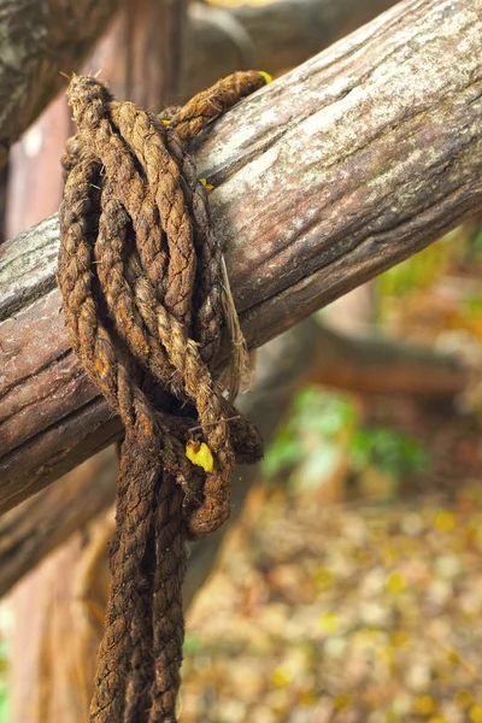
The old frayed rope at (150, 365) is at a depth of 22.5 inches.
